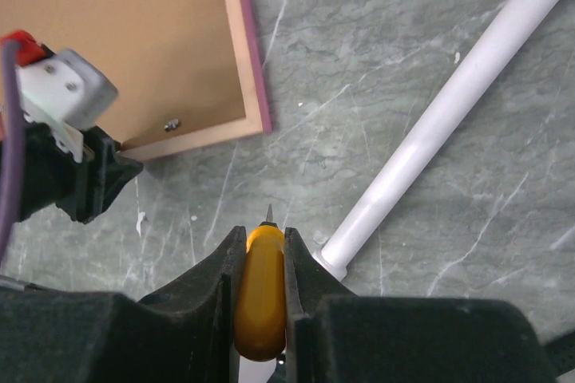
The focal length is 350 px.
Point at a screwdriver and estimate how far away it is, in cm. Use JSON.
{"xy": [260, 302], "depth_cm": 9.8}
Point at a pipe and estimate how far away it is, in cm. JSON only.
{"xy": [397, 171], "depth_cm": 26.3}
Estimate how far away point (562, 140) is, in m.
0.24
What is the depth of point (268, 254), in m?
0.12
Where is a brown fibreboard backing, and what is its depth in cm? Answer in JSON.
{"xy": [157, 45], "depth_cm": 36.9}
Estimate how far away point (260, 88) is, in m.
0.32
